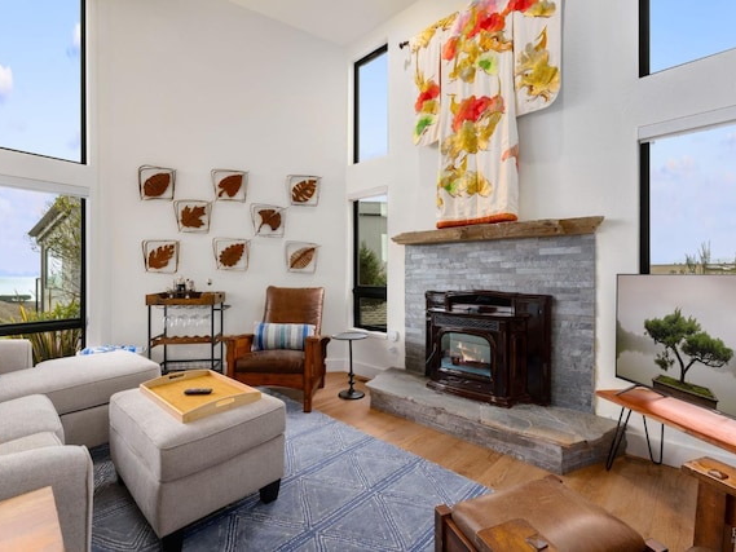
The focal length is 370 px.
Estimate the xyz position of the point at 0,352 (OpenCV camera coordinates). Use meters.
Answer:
(-2.39, 0.50, 2.41)

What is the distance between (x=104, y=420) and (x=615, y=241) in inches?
138

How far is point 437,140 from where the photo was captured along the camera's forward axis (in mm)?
3446

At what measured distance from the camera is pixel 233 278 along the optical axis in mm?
4029

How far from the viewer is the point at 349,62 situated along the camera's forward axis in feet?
14.8

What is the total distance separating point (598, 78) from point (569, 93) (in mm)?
185

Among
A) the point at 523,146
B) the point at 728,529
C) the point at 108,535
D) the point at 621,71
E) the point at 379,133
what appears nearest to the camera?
the point at 728,529

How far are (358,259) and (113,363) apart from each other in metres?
2.65

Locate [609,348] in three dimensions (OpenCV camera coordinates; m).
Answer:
(1.62, 0.49, 2.54)

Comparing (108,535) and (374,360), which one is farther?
(374,360)

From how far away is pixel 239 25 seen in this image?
4.07 metres

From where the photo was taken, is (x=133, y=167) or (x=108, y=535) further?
(x=133, y=167)

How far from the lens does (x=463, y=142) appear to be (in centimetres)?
316

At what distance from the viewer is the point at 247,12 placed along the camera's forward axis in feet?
13.4

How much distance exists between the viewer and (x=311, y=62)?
4.39 meters

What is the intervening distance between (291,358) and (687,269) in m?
2.84

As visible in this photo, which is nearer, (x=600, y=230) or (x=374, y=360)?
(x=600, y=230)

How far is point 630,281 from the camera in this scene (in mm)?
2201

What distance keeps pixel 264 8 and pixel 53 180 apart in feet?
8.97

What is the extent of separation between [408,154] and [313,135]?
127 centimetres

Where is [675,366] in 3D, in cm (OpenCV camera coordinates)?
(157, 46, 193)

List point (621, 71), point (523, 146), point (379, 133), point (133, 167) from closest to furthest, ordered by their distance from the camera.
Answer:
point (621, 71) → point (523, 146) → point (133, 167) → point (379, 133)

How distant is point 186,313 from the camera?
151 inches
